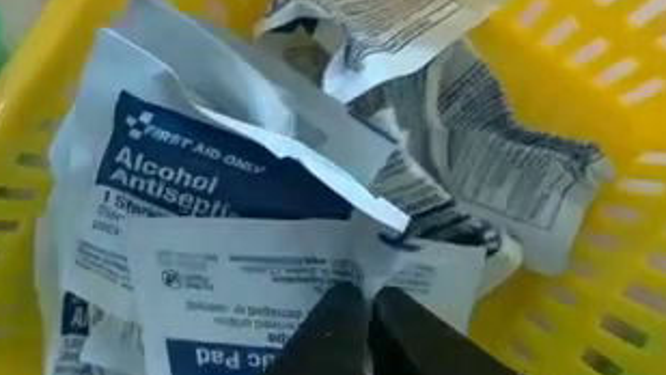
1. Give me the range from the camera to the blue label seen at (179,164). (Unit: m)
Roughly 0.117 m.
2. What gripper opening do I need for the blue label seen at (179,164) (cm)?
Probably around 1.5 cm.
